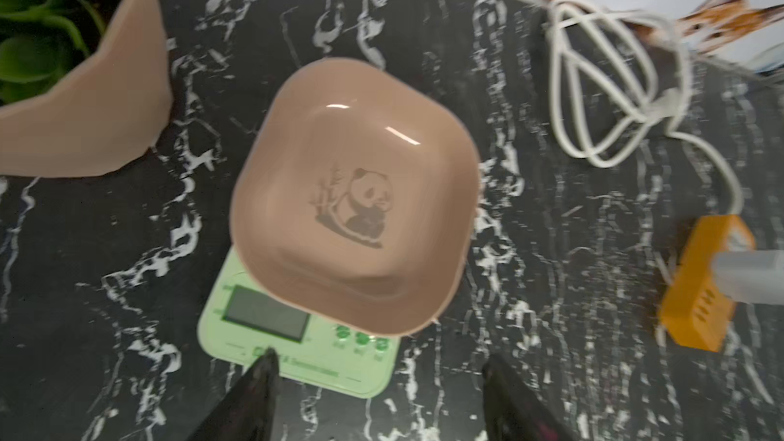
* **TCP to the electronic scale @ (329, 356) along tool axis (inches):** 3.4
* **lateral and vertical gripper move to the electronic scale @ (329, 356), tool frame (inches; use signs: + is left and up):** [1.4, -4.2]
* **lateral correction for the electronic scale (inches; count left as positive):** 1.4
